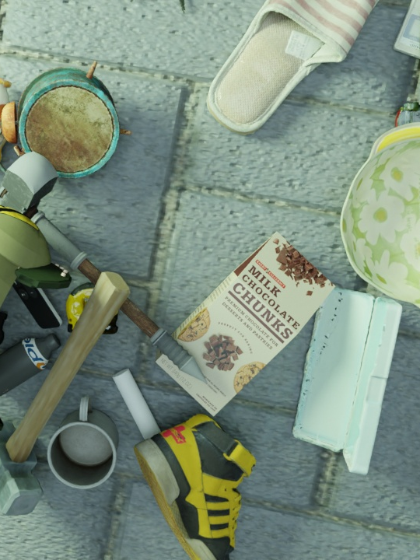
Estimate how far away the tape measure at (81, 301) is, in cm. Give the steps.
Opposite edges: (65, 314), (118, 314)
True size ~ 6.5 cm
Size in the image = 118 - 65 = 53 px
Focal length ~ 710 px
Depth = focal length * true size / size in the image = 710 * 6.5 / 53 = 87.1 cm
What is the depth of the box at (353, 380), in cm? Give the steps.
Opposite edges: (385, 297), (349, 470)
True size ~ 20.6 cm
Size in the image = sqrt((385 - 349)**2 + (470 - 297)**2) = 177 px
Depth = focal length * true size / size in the image = 710 * 20.6 / 177 = 82.6 cm
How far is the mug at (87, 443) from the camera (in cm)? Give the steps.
Opposite edges: (111, 418), (59, 481)
True size ~ 10.2 cm
Size in the image = sqrt((111 - 59)**2 + (481 - 418)**2) = 82 px
Depth = focal length * true size / size in the image = 710 * 10.2 / 82 = 88.3 cm
